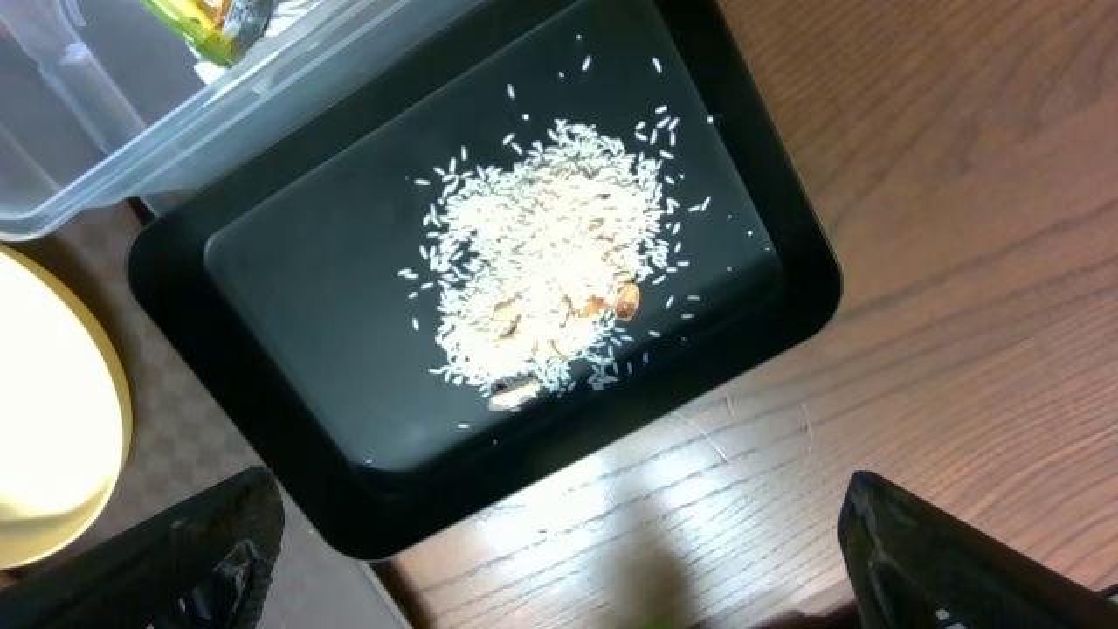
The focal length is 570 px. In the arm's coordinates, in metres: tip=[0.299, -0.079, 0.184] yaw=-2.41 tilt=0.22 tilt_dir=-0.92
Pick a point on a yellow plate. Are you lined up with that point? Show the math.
Yellow plate: at (63, 385)
Spot straight below the gripper: (549, 303)
Error right in the image: about -0.254 m
Error up in the image: about -0.046 m
Image right, in the arm's axes = (cos(yaw), sin(yaw)) = (cos(-2.41), sin(-2.41)) = (-0.744, -0.668)
Image up, in the arm's axes = (-sin(yaw), cos(yaw)) = (0.668, -0.744)
Move = error right * image right + error up * image up = -0.254 * (-0.744, -0.668) + (-0.046) * (0.668, -0.744) = (0.158, 0.204) m
New position = tip + move = (0.299, -0.079) + (0.158, 0.204) = (0.457, 0.125) m
Length of the move = sqrt(0.158^2 + 0.204^2) = 0.258 m
Lined up (within 0.02 m)? 0.258 >= 0.02, so no
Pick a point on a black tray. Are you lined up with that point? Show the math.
Black tray: at (269, 289)
Spot straight below the gripper: (549, 303)
Error right in the image: about -0.140 m
Error up in the image: about 0.006 m
Image right, in the arm's axes = (cos(yaw), sin(yaw)) = (cos(-2.41), sin(-2.41)) = (-0.744, -0.668)
Image up, in the arm's axes = (-sin(yaw), cos(yaw)) = (0.668, -0.744)
Move = error right * image right + error up * image up = -0.140 * (-0.744, -0.668) + 0.006 * (0.668, -0.744) = (0.108, 0.089) m
New position = tip + move = (0.299, -0.079) + (0.108, 0.089) = (0.407, 0.010) m
Length of the move = sqrt(0.108^2 + 0.089^2) = 0.140 m
Lined up (within 0.02 m)? 0.140 >= 0.02, so no
